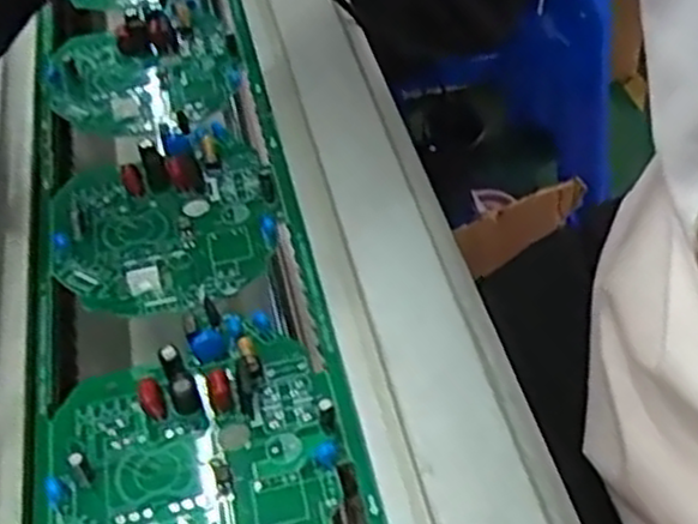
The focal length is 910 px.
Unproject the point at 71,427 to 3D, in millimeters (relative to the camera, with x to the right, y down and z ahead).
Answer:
(-83, 50, 274)

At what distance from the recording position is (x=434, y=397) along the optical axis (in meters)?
0.263

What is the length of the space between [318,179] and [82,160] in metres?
0.143

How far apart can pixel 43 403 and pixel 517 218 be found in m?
0.781

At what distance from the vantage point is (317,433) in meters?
0.268

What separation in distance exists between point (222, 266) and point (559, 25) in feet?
2.618

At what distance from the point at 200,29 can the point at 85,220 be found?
132 mm

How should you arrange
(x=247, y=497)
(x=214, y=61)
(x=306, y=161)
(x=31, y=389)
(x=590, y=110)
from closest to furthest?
1. (x=247, y=497)
2. (x=31, y=389)
3. (x=306, y=161)
4. (x=214, y=61)
5. (x=590, y=110)

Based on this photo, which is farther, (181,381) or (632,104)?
(632,104)

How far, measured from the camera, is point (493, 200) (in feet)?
4.593

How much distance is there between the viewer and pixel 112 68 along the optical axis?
0.410 m

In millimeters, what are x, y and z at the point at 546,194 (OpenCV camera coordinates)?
(222, -76, 1013)

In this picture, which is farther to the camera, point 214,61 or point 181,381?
point 214,61

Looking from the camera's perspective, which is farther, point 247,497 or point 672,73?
point 672,73

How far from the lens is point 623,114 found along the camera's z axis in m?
1.553

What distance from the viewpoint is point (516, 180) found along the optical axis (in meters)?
1.439

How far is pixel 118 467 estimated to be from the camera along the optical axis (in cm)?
26.4

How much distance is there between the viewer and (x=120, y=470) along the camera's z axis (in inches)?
10.34

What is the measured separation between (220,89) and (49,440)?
183 millimetres

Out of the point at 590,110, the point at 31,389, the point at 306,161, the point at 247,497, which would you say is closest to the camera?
the point at 247,497

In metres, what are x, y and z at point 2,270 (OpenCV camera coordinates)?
(-0.116, 0.003, 0.307)

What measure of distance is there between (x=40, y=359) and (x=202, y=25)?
0.653 feet

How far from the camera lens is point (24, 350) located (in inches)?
11.43
